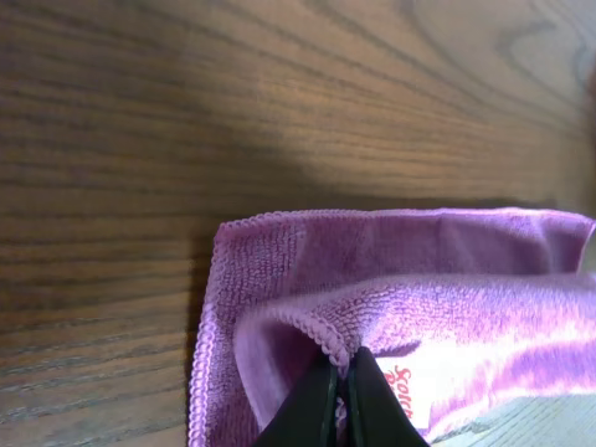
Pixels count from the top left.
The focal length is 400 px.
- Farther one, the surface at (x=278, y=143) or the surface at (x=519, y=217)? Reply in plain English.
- It would be the surface at (x=519, y=217).
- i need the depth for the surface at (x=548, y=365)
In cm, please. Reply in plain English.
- Looks like 22.3 cm.
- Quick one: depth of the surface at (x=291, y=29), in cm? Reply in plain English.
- Close to 16.4 cm.
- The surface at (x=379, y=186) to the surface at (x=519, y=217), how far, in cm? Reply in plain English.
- Around 12.0 cm, point to point.
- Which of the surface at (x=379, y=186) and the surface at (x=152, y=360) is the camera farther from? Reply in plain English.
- That would be the surface at (x=379, y=186).
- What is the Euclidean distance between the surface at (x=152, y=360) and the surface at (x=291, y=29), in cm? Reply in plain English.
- About 13.2 cm.
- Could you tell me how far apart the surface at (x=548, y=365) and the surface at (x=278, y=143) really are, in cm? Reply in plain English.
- 20.3 cm or so.
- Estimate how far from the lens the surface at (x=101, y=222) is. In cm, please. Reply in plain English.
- Around 12.2 cm.
